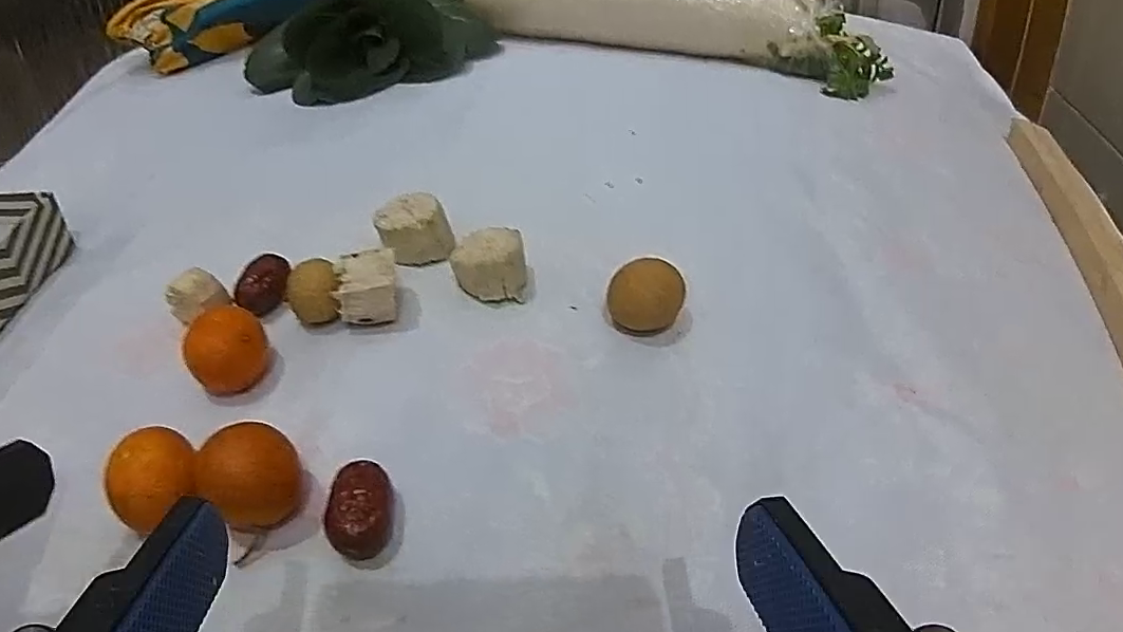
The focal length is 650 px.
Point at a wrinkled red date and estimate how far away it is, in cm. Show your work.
Location: (362, 497)
Edge pixels: (324, 510), (393, 510)
Apparent size = 393 - 324 = 69 px
True size ≈ 1.9 cm
Distance from the camera = focal length × true size / apparent size = 650 × 1.9 / 69 = 17.9 cm
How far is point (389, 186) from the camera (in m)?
0.32
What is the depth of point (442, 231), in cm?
26.9
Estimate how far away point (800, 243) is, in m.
0.26
